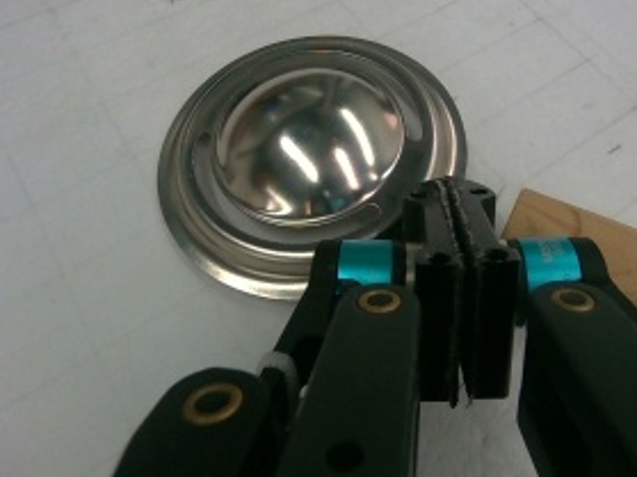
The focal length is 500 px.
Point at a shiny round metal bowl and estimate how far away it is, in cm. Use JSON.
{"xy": [313, 131], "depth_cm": 12.0}
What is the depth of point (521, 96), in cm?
13.6
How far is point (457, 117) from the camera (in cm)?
12.8
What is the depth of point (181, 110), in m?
0.125
